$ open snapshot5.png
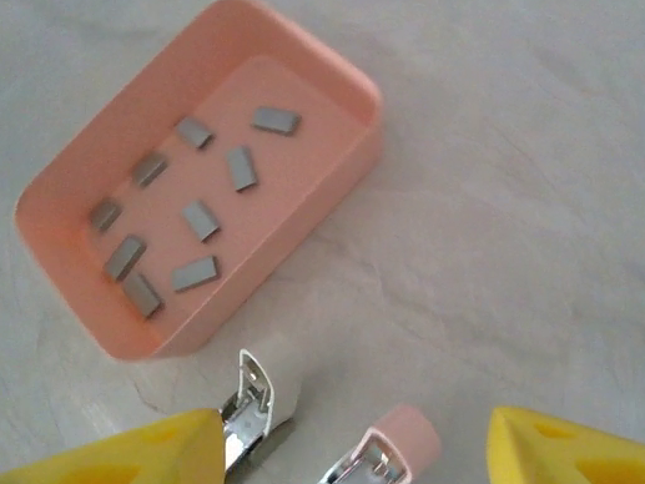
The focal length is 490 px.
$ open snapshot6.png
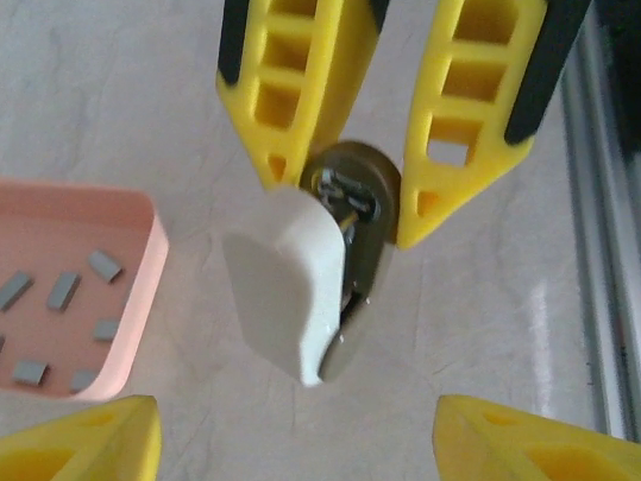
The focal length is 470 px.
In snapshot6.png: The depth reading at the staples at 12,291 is 300 millimetres.
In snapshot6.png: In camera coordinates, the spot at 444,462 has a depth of 89 millimetres.
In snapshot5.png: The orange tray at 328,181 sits 233 millimetres from the camera.
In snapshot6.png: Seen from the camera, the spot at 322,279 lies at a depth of 95 millimetres.
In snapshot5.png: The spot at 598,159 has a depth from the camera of 239 millimetres.
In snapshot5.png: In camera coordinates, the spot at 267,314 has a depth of 261 millimetres.
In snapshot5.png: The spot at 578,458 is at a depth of 67 millimetres.
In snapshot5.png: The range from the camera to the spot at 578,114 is 248 millimetres.
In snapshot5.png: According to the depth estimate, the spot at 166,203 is 297 millimetres from the camera.
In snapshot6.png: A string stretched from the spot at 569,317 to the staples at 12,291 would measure 353 millimetres.
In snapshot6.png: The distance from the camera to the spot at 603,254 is 300 millimetres.
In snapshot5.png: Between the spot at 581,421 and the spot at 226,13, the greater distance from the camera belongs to the spot at 226,13.
